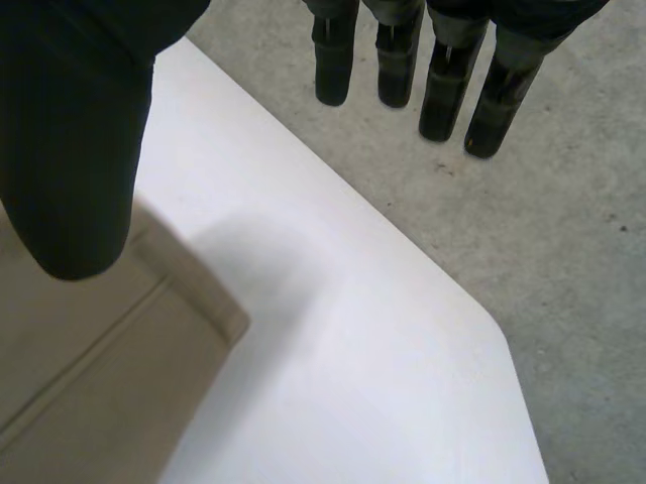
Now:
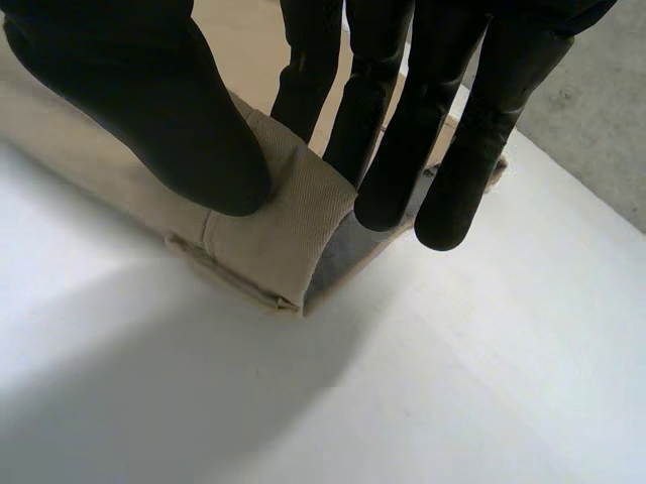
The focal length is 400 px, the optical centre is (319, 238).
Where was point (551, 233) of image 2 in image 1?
[269, 242]
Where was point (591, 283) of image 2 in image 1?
[307, 304]
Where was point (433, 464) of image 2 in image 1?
out of view
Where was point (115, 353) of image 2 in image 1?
out of view
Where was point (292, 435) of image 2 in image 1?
out of view
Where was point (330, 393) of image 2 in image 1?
out of view
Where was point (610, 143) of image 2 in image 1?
[363, 136]
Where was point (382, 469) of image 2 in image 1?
out of view
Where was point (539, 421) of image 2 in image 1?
out of view
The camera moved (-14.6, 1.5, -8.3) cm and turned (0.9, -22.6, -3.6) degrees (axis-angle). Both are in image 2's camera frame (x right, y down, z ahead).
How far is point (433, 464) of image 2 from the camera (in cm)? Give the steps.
Same point in image 1: out of view, so can't triangulate
Estimated depth ≈ 16.2 cm
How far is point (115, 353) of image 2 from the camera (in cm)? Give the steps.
Same point in image 1: out of view, so can't triangulate
Estimated depth ≈ 13.5 cm
